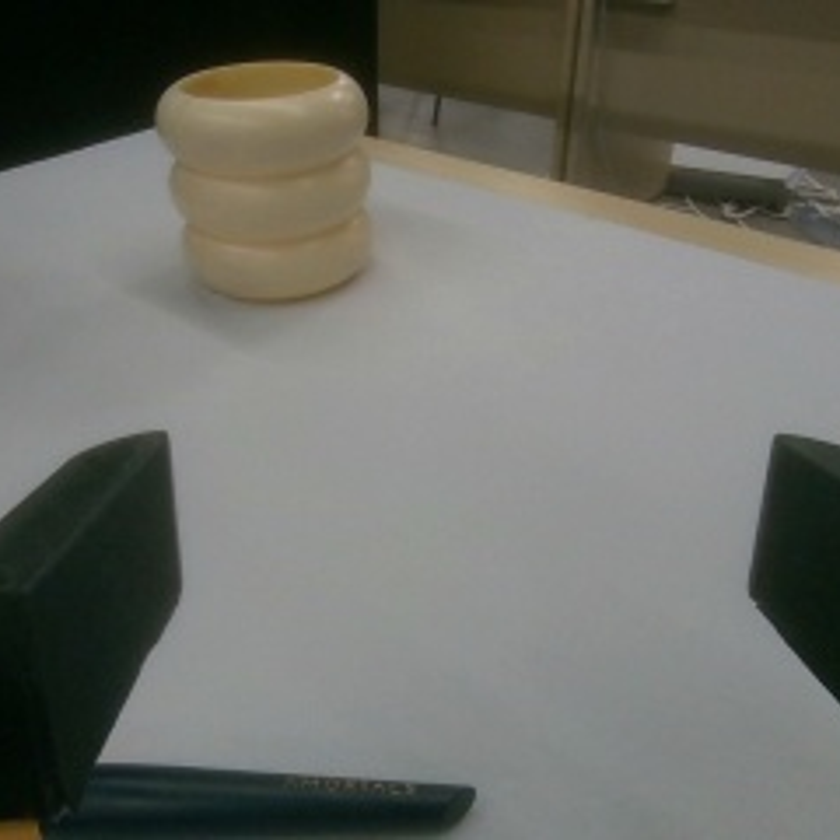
[request] Looking at this photo, is the holder or the dark brush handle farther from where the picture was taken?
[reply] The holder
[request] Give your best guess for how wide the holder is. In inches, please. Round it. Spell it out.
[reply] Four inches
